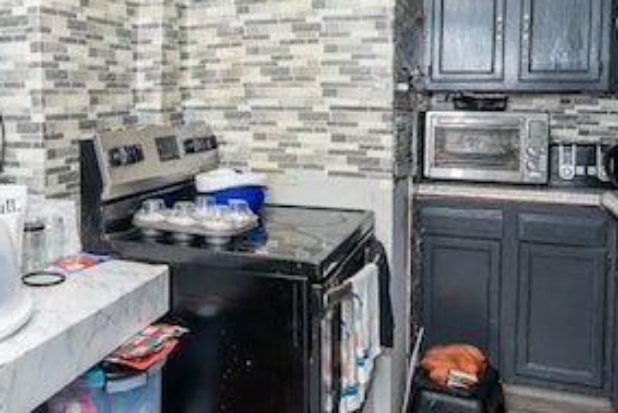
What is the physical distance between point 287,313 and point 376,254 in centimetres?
63

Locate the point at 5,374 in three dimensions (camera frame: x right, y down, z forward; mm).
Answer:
(-491, 270, 1017)

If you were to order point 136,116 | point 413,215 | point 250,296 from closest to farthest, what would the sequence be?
point 250,296 < point 136,116 < point 413,215

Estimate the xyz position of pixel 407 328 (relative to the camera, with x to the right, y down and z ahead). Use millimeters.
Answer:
(363, 468, 2751)

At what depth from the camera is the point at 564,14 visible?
10.0 feet

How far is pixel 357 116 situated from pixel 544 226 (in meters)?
1.18

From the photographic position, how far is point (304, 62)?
223 centimetres

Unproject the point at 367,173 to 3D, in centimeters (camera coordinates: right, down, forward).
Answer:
(18, -12, 225)

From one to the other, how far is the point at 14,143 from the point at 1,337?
2.42ft

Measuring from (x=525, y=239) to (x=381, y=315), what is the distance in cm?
116

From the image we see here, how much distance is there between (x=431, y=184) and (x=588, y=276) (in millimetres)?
715

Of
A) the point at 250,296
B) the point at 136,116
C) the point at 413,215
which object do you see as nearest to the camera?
the point at 250,296

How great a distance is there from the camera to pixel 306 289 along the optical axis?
5.05ft

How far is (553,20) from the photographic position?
121 inches

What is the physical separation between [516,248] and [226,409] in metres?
1.79

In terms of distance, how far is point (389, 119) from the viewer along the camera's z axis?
2.22 m

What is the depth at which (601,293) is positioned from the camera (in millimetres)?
2977

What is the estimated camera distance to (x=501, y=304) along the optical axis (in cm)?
307

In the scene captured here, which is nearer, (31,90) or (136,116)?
(31,90)

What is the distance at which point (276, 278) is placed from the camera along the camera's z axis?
156 centimetres

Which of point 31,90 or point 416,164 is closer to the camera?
point 31,90

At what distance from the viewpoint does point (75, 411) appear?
1352 millimetres

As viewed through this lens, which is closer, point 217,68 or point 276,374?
point 276,374
